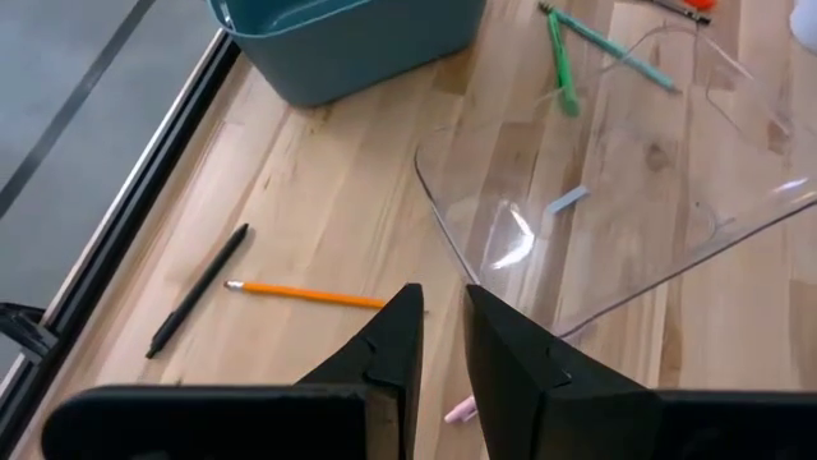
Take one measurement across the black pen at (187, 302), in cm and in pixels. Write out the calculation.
Physical span ≈ 14.6 cm
Edges: (146, 357), (247, 223)
Span in the image = √((247 - 146)² + (357 - 223)²) = 168 px
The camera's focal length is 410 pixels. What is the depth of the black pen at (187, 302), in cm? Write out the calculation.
Depth = focal length · physical span / span in the image = 410 · 14.6 / 168 = 35.6 cm
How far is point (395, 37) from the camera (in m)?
0.392
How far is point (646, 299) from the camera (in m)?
0.352
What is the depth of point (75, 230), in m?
1.481
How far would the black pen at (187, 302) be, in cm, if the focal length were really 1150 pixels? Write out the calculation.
Depth = focal length · physical span / span in the image = 1150 · 14.6 / 168 = 99.9 cm
